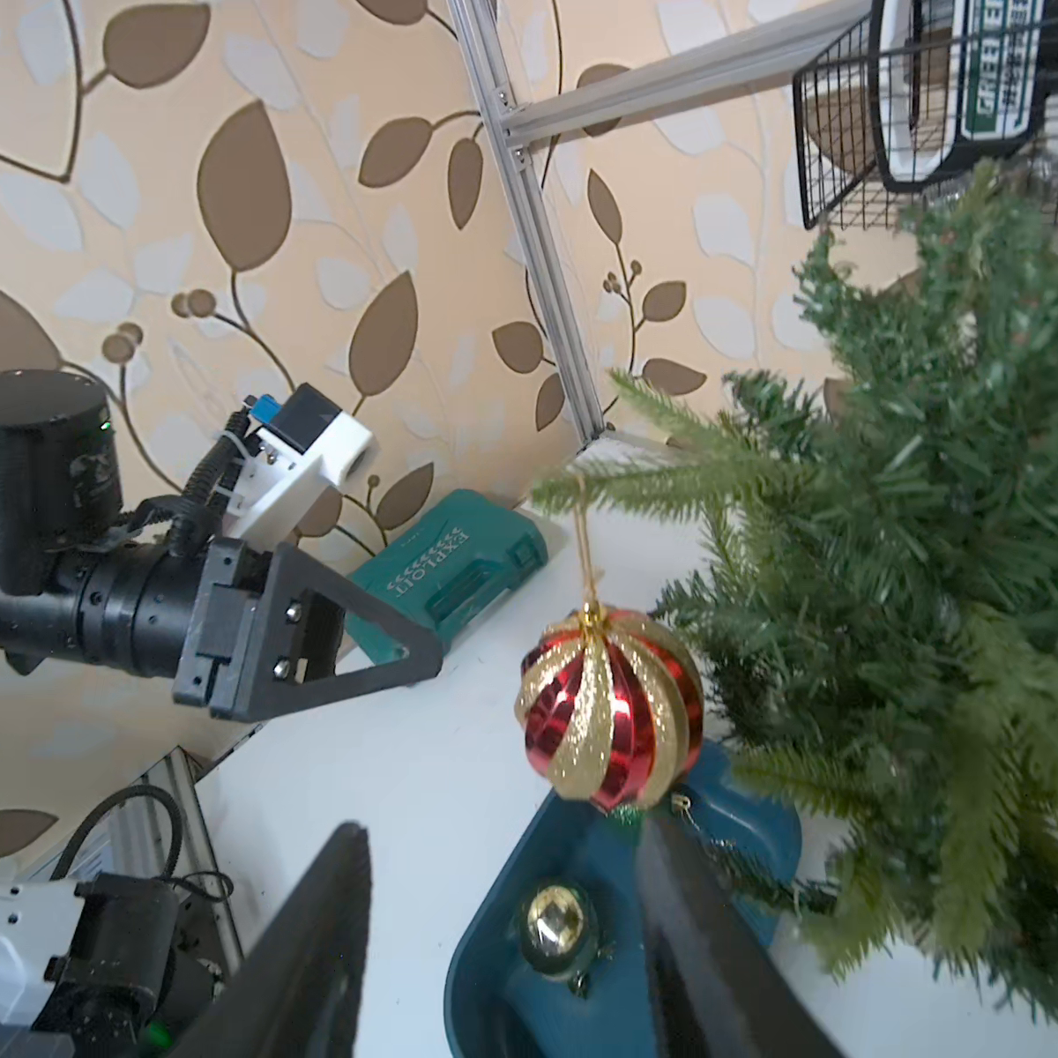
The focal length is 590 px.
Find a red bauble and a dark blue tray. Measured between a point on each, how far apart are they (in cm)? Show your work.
Red bauble: at (609, 696), depth: about 22.7 cm
Dark blue tray: at (509, 1011), depth: about 42.1 cm
Difference in the image plane: about 26.6 cm
Depth difference = 42.1 - 22.7 = 19.4 cm
Total distance = sqrt(difference in the image plane^2 + depth difference^2) = sqrt(26.6^2 + 19.4^2) = 32.9 cm
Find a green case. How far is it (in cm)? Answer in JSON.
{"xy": [473, 545], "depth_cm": 75.7}
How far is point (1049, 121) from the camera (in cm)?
29.1
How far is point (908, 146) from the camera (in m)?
0.346
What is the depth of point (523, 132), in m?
0.747
